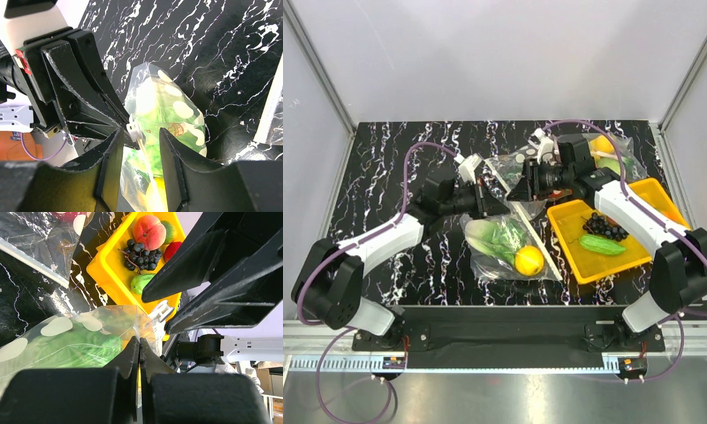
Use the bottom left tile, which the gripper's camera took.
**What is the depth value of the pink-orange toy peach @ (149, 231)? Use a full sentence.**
From where the picture was taken, the pink-orange toy peach @ (149, 231) is about 40.3 cm away.

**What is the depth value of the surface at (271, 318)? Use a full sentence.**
From where the picture was taken, the surface at (271, 318) is about 65.1 cm away.

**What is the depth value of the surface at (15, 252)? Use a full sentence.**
From where the picture was taken, the surface at (15, 252) is about 21.3 cm away.

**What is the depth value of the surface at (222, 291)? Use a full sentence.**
From where the picture was taken, the surface at (222, 291) is about 10.4 cm away.

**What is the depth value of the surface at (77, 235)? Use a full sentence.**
From where the picture was taken, the surface at (77, 235) is about 25.5 cm away.

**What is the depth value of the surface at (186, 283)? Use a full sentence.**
From where the picture was taken, the surface at (186, 283) is about 15.0 cm away.

